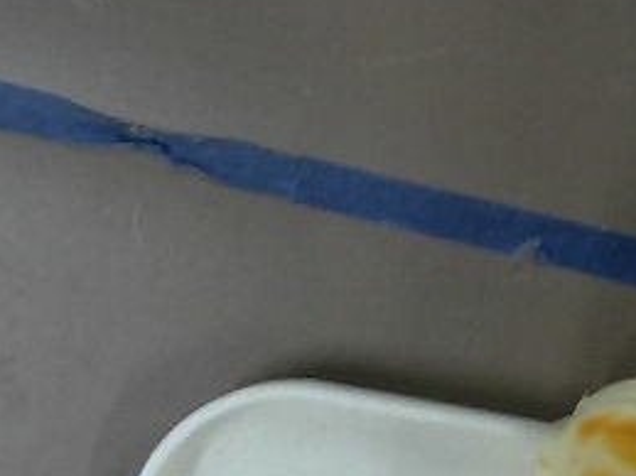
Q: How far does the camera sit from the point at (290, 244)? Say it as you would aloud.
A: twenty-four centimetres
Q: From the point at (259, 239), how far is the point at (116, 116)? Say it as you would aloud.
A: four centimetres
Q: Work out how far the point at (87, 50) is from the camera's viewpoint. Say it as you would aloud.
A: twenty-four centimetres
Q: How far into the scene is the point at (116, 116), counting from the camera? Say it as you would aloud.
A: twenty-four centimetres
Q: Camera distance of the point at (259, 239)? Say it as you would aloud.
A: twenty-four centimetres
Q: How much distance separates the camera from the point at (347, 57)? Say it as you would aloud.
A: twenty-three centimetres
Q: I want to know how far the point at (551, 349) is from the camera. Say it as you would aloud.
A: twenty-three centimetres
